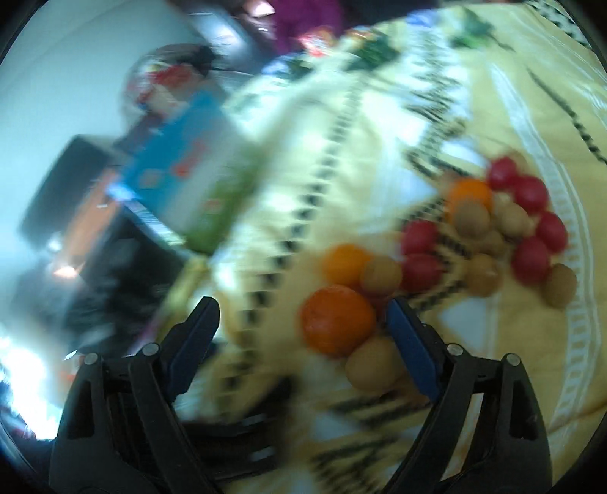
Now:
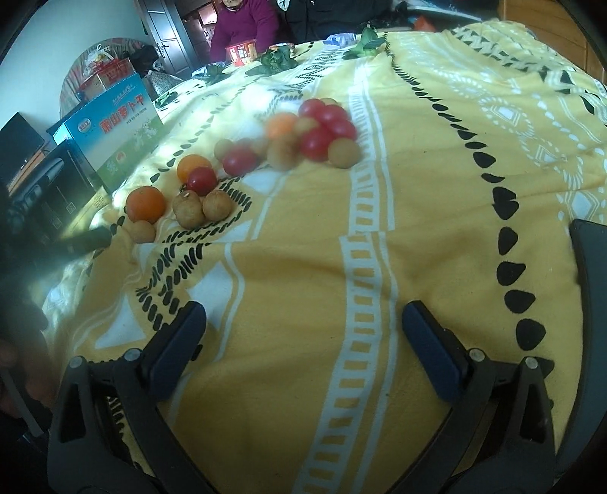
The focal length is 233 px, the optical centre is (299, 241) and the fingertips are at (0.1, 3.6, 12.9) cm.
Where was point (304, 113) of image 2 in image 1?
[497, 181]
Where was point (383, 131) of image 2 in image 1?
[590, 240]
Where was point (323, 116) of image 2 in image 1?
[524, 195]
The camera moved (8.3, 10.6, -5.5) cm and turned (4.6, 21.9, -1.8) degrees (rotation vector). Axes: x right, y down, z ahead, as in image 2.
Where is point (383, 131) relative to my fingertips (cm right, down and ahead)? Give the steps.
Same point in image 1: (590, 240)
Lens distortion: too large to triangulate
Depth: about 17.1 cm
Right of the camera: about 7.0 cm
Down from the camera: about -9.2 cm
From the fingertips = (right, down, depth) - fingertips = (7.0, -9.2, 17.1) - (0.1, 3.6, 12.9) = (6.9, -12.8, 4.2) cm
Between the fingers? no
